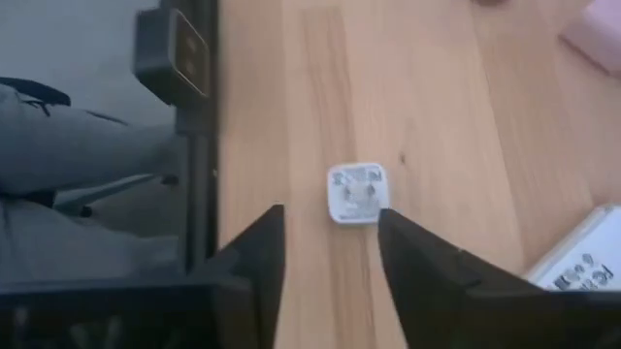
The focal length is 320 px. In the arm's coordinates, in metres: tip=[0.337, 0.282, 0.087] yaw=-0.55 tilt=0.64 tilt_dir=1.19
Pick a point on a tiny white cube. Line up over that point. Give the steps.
Tiny white cube: at (358, 192)
Spot straight below the gripper: (344, 242)
Offset right in the image: about 0.009 m
Offset up in the image: about 0.024 m
Image right, in the arm's axes = (cos(yaw), sin(yaw)) = (cos(-0.55), sin(-0.55)) = (0.853, -0.523)
Image up, in the arm's axes = (-sin(yaw), cos(yaw)) = (0.523, 0.853)
Move = offset right * image right + offset up * image up = 0.009 * (0.853, -0.523) + 0.024 * (0.523, 0.853) = (0.020, 0.016) m
New position = tip + move = (0.337, 0.282) + (0.020, 0.016) = (0.357, 0.298) m
Distance to move = sqrt(0.020^2 + 0.016^2) = 0.026 m
Lined up before the move (within 0.02 m)? 0.026 >= 0.02, so no
